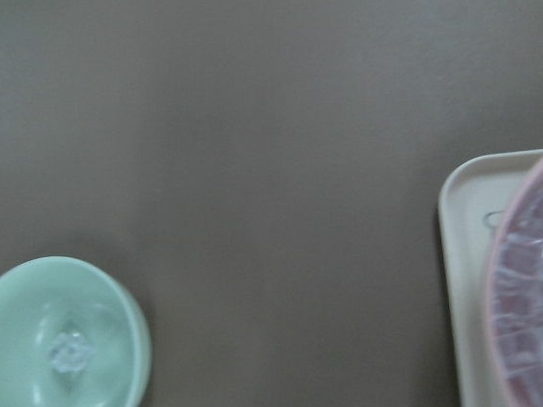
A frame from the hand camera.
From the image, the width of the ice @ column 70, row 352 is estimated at 0.03 m.
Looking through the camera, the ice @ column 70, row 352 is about 0.32 m away.
